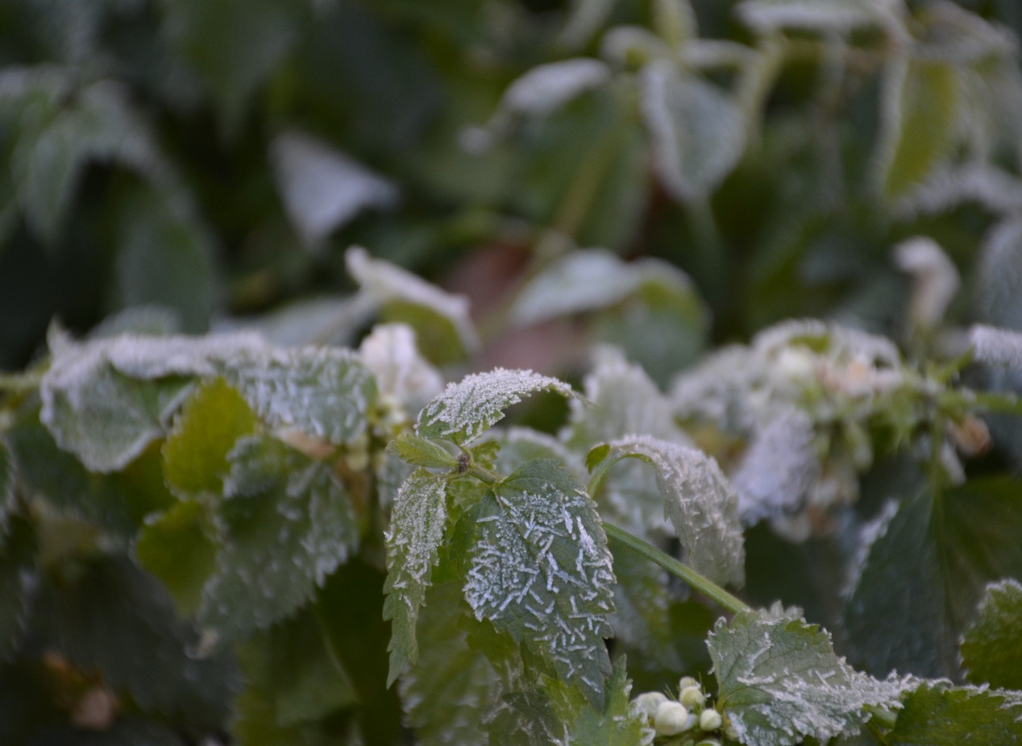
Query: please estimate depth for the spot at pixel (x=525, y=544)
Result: Its depth is about 0.258 m.
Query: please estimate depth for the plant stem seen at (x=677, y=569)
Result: Its depth is about 0.269 m.
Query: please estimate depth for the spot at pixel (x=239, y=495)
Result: Its depth is about 0.302 m.
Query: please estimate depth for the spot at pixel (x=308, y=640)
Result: Its depth is about 0.316 m.
